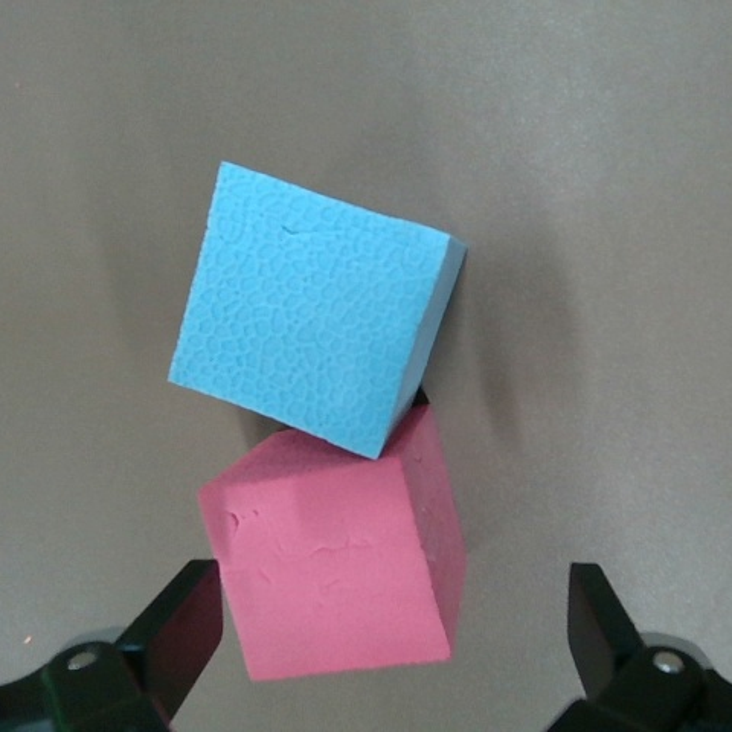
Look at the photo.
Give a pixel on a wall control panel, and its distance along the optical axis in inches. I can't tell, because I don't see any wall control panel.
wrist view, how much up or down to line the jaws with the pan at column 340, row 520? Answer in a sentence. The camera can't see the pan from here.
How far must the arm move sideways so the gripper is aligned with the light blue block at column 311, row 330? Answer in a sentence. To be in line with the light blue block at column 311, row 330, the fingertips should slide 0.8 in to the left.
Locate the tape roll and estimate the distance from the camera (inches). I'd need a view that shows the tape roll, and this one doesn't.
